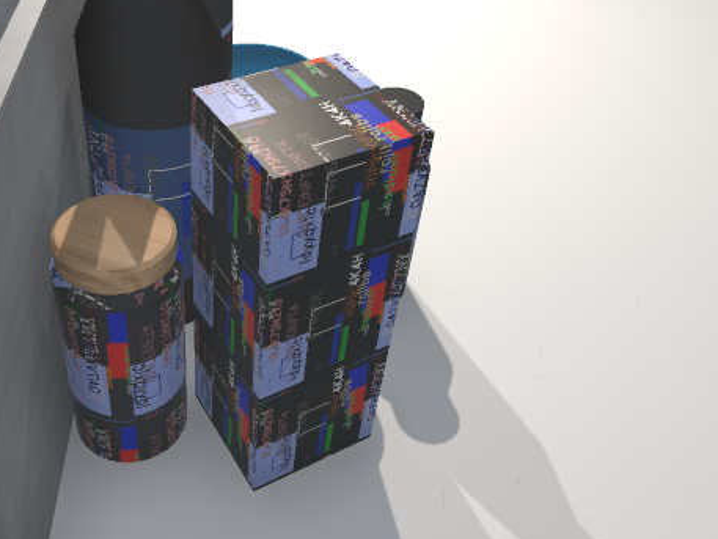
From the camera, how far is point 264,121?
12.81 inches

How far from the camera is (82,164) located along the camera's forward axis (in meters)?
0.457

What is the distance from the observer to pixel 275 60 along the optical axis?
71.4cm

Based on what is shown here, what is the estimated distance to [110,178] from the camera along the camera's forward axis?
43.5 cm

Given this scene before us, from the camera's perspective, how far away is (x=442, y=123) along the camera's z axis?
0.722 metres

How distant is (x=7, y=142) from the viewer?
0.988 ft

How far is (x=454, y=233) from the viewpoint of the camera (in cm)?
61.5

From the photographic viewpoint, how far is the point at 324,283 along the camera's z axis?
356mm
